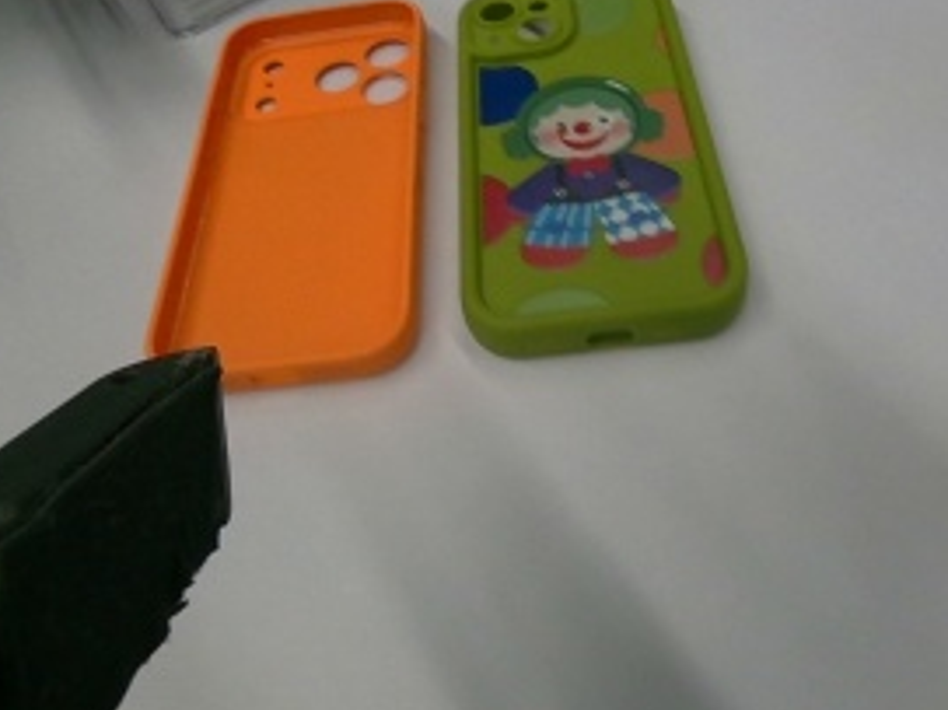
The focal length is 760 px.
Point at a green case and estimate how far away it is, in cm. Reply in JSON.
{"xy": [606, 260], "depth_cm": 20.3}
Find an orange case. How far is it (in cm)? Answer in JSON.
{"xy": [292, 264], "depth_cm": 23.0}
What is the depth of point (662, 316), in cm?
19.2
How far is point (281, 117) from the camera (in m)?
0.269
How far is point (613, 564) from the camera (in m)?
0.169
